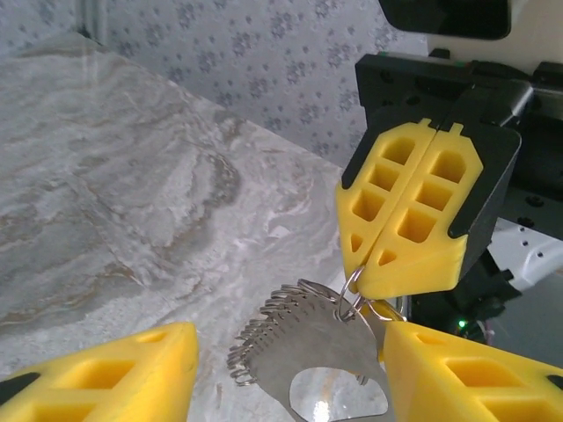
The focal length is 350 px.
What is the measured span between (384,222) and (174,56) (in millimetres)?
717

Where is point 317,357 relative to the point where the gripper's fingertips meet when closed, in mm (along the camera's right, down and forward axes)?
(13, 30, 60)

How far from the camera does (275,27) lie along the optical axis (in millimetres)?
618

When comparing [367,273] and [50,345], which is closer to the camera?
[367,273]

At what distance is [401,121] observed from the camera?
0.431 feet

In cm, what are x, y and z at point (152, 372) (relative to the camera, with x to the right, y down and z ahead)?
(-2.6, 3.1, 6.6)

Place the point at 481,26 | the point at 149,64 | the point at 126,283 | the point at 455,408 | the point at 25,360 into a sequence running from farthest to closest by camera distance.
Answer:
the point at 149,64 → the point at 126,283 → the point at 25,360 → the point at 481,26 → the point at 455,408

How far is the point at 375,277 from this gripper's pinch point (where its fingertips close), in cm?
4.1

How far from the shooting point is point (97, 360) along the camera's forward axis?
71 mm

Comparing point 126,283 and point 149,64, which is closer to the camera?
point 126,283

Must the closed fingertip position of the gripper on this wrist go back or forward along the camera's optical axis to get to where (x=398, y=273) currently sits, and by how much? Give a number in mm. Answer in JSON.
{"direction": "forward", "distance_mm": 23}

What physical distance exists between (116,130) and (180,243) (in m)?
0.222

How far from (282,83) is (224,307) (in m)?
0.463

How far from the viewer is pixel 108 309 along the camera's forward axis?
358 mm

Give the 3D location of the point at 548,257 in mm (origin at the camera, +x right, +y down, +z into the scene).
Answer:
(290, 50, 377)

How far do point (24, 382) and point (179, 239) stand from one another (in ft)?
1.285

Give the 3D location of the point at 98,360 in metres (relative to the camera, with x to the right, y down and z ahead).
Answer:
(-0.039, 0.031, 0.071)

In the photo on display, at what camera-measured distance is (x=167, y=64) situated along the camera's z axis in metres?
0.722

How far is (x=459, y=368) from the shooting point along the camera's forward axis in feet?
0.234

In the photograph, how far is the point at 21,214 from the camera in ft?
1.271

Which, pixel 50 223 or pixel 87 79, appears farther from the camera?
pixel 87 79

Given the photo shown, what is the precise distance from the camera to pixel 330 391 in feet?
1.280

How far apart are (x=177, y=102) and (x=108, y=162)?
0.653ft

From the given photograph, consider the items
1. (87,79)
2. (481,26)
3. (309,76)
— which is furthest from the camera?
(309,76)

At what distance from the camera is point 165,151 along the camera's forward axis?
535 mm

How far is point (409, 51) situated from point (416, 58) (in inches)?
20.20

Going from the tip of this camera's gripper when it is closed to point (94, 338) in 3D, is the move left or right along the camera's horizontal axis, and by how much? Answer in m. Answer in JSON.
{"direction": "left", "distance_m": 0.190}
